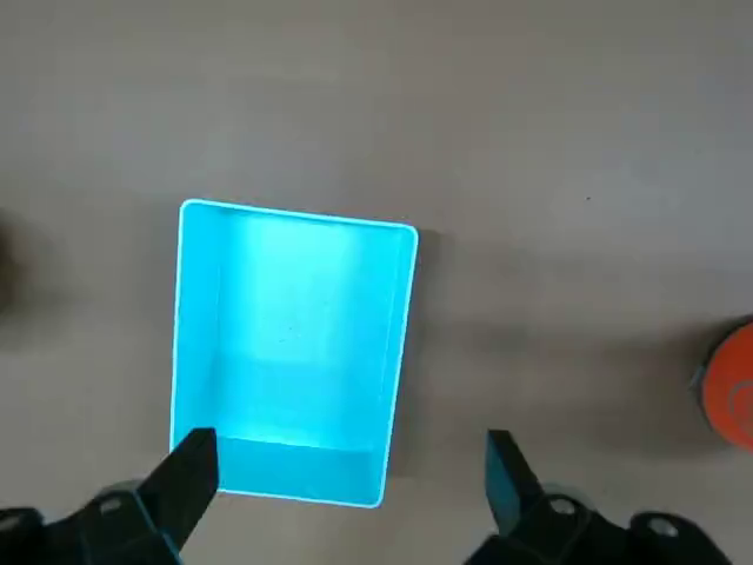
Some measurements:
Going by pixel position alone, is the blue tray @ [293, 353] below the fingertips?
no
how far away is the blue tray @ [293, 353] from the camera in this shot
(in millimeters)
587
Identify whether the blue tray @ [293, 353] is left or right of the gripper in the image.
left
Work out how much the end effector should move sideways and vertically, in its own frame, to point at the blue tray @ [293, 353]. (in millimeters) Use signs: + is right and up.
[-108, -87]
